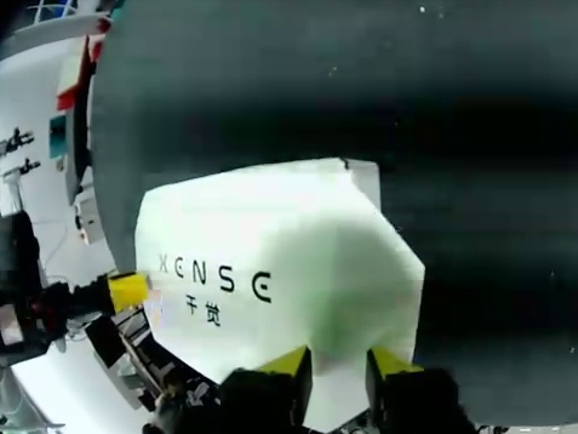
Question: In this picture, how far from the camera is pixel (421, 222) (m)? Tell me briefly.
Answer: In camera coordinates, pixel (421, 222) has a depth of 0.119 meters.

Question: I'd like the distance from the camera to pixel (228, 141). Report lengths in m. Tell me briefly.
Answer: Pixel (228, 141) is at a depth of 0.190 meters.

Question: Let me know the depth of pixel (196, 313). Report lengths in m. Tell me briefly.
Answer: The scene depth at pixel (196, 313) is 0.160 meters.

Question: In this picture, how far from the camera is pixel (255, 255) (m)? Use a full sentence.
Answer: From where the picture was taken, pixel (255, 255) is about 0.125 meters away.

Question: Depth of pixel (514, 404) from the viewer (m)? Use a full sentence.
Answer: Seen from the camera, pixel (514, 404) lies at a depth of 0.091 meters.

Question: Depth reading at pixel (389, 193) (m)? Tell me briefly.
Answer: Along the camera's viewing axis, pixel (389, 193) is 0.127 meters out.

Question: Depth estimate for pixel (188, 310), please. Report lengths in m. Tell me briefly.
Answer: The distance from the camera to pixel (188, 310) is 0.166 meters.

